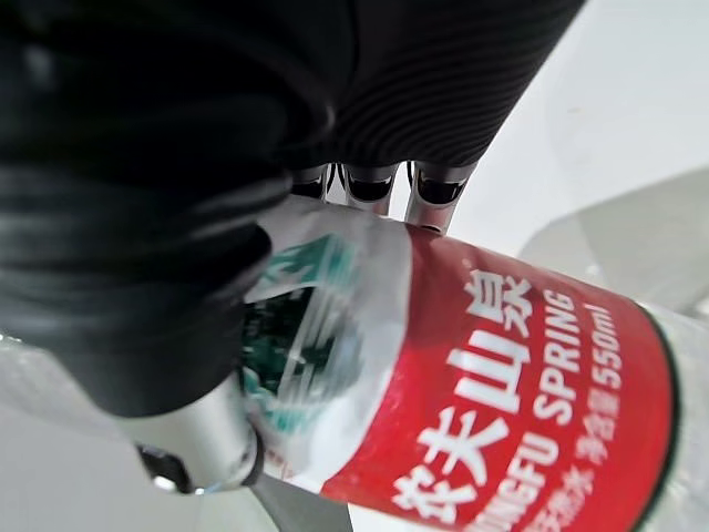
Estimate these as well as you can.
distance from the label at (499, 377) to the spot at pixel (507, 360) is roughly 5 millimeters
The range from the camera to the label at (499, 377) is 78 millimeters.
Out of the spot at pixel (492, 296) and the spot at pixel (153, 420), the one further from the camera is the spot at pixel (492, 296).
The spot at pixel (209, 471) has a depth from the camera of 73 millimeters.
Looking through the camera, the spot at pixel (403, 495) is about 80 millimeters away.
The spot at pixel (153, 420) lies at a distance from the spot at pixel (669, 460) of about 113 millimeters.
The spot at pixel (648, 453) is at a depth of 75 millimeters.
